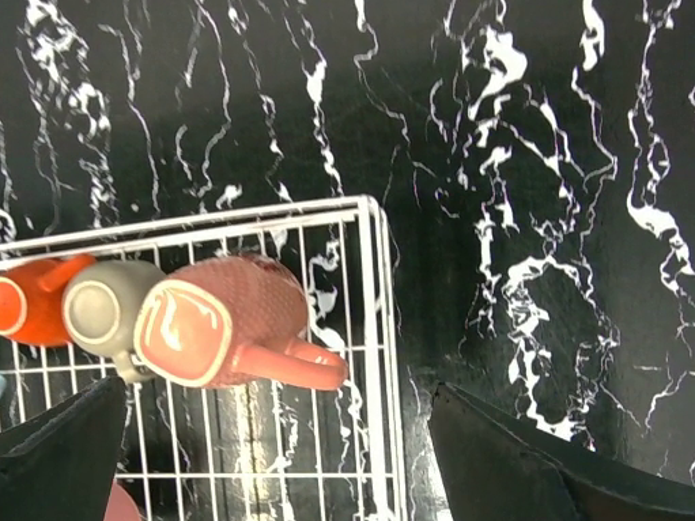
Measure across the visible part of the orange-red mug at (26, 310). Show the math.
Actual size ≈ 5.9 cm
Edge pixels: (17, 340), (43, 258)
Apparent size = √((43 − 17)² + (340 − 258)²) = 86 px
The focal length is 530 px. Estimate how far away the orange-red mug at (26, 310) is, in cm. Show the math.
Distance from the camera = focal length × actual size ÷ apparent size = 530 × 5.9 ÷ 86 = 36.4 cm
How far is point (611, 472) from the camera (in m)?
0.08
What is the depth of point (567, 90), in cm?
33.8
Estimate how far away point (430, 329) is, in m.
0.37
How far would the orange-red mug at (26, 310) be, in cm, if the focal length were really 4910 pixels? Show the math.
Distance from the camera = focal length × actual size ÷ apparent size = 4910 × 5.9 ÷ 86 = 336.8 cm
